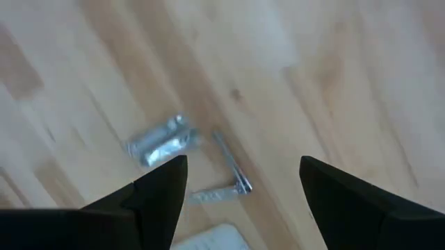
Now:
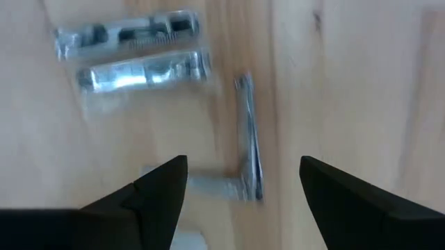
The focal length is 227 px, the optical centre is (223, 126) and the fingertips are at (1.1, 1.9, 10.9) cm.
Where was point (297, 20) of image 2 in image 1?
[225, 98]
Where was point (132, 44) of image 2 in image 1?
[159, 138]
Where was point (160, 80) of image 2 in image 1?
[177, 148]
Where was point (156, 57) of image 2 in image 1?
[171, 138]
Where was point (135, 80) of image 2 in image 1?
[165, 152]
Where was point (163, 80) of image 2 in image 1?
[178, 148]
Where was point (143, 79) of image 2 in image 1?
[169, 150]
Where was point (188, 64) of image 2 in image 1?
[186, 137]
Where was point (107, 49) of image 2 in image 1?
[149, 143]
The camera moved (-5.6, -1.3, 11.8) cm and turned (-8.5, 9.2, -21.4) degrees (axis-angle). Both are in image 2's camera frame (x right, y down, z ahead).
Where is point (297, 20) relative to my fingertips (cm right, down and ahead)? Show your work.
Same point in image 1: (225, 98)
Lens distortion: small
Without the rotation = (225, 98) rotated by (8.5, -9.2, 21.4) degrees = (206, 59)
Shift in x = 206 - 297 = -91 px
Pixels from centre = 206 - 223 = -17 px
Depth = (focal length · move right - pixels from centre · move ahead) / shift = (227 · (-5.6) - (-17) · 11.8) / (-91) = (-1271.2 - (-200.6)) / (-91) = -1070.6 / (-91) = 11.8 cm
Right of the camera = (x - centre x) · depth / focal length = (297 - 223) · 11.8 / 227 = 3.8 cm
Down from the camera = (y - centre y) · depth / focal length = (20 - 126) · 11.8 / 227 = -5.5 cm
From the fingertips = (right, down, depth) - fingertips = (3.8, -5.5, 11.8) - (1.1, 1.9, 10.9) = (2.7, -7.4, 0.9) cm
Between the fingers? no
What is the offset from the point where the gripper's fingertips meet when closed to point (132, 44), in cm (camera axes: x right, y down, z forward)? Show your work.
Same point in image 1: (159, 138)
Lens distortion: small
Without the rotation = (159, 138) rotated by (8.5, -9.2, 21.4) degrees = (124, 72)
Shift in y = 72 - 44 = 28 px
Pixels from centre = 72 - 126 = -54 px
Depth = (focal length · move down - pixels from centre · move ahead) / shift = (227 · (-1.3) - (-54) · 11.8) / 28 = (-295.1 - (-637.2)) / 28 = 342.1 / 28 = 12.2 cm
Right of the camera = (x - centre x) · depth / focal length = (132 - 223) · 12.2 / 227 = -4.9 cm
Down from the camera = (y - centre y) · depth / focal length = (44 - 126) · 12.2 / 227 = -4.4 cm
From the fingertips = (right, down, depth) - fingertips = (-4.9, -4.4, 12.2) - (1.1, 1.9, 10.9) = (-6.0, -6.3, 1.3) cm
Between the fingers? no
